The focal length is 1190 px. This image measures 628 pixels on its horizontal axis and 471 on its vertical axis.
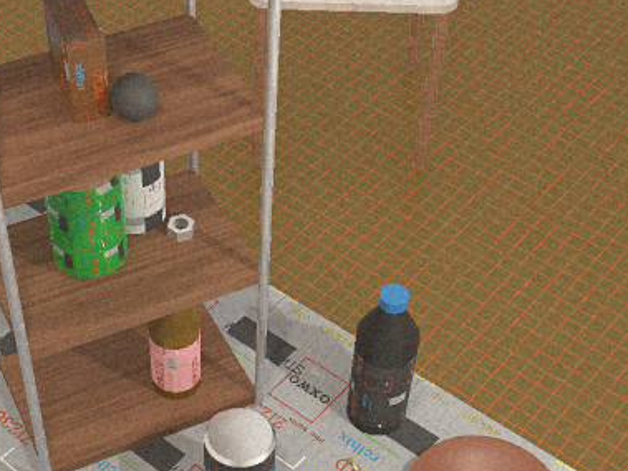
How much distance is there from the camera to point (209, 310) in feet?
4.787

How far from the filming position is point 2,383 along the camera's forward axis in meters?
1.358

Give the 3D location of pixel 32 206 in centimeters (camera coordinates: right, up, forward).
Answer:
(-37.8, 4.0, 157.4)

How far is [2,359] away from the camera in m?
1.366

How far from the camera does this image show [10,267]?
102.7 centimetres

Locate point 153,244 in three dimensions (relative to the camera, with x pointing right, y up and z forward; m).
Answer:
(-0.167, -0.009, 1.230)

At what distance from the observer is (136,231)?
122.9 centimetres

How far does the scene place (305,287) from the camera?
254.7cm

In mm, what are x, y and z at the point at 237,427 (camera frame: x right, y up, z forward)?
(-77, -195, 1202)

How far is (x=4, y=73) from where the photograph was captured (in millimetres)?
1094

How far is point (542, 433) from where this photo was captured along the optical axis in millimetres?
2312

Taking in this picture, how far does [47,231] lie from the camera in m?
1.235

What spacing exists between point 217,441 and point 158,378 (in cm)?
16.3
